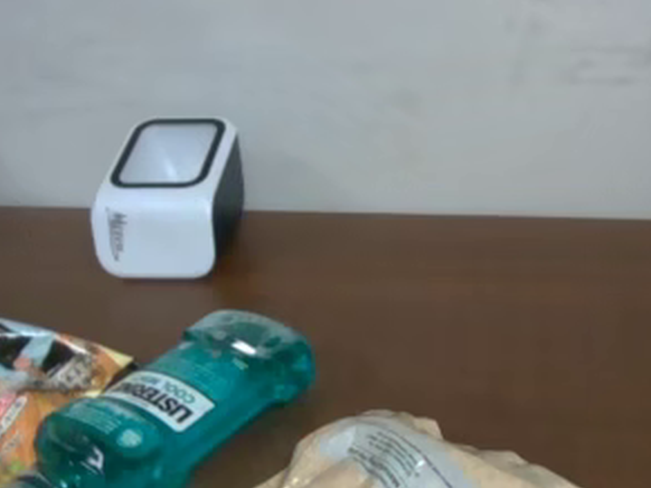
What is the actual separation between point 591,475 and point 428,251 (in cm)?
26.3

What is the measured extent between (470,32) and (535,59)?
0.176ft

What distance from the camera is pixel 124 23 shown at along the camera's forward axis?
0.622 meters

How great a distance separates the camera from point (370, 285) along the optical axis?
52.5cm

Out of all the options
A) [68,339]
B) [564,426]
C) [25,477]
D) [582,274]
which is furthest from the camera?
[582,274]

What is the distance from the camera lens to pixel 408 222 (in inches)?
24.38

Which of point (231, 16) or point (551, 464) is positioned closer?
point (551, 464)

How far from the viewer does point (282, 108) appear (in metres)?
0.621

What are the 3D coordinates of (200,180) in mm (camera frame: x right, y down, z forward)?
(-88, -45, 547)

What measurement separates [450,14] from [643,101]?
0.163m

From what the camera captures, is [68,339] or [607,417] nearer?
[607,417]

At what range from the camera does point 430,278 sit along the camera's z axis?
1.729ft

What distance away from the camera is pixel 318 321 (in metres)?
0.485

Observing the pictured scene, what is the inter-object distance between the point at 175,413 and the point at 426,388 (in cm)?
14.0

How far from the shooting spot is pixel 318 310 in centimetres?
50.1

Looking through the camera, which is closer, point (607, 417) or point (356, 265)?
point (607, 417)

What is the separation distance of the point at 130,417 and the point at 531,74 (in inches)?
15.38

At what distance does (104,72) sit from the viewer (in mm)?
646

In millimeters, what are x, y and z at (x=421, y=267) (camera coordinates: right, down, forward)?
(73, 18, 543)

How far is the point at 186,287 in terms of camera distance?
0.546m

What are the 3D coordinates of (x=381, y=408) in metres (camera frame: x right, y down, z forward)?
(0.031, 0.091, 0.395)

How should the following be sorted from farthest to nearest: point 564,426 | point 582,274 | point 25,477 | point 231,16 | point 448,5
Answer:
point 231,16
point 448,5
point 582,274
point 564,426
point 25,477

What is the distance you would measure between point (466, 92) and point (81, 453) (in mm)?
392
